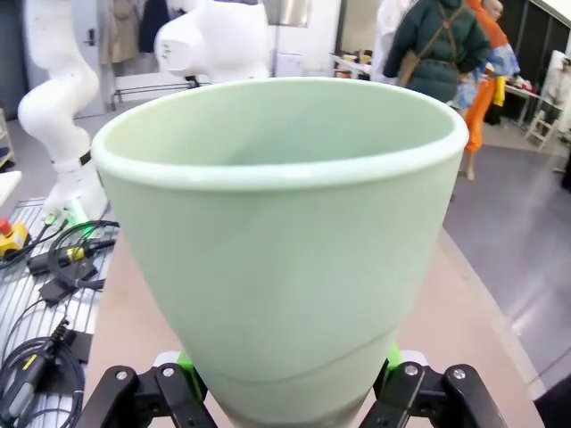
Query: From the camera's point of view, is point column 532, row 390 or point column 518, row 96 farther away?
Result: point column 518, row 96
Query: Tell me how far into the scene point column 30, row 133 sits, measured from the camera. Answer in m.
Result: about 0.52 m
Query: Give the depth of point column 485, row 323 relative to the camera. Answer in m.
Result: about 0.43 m
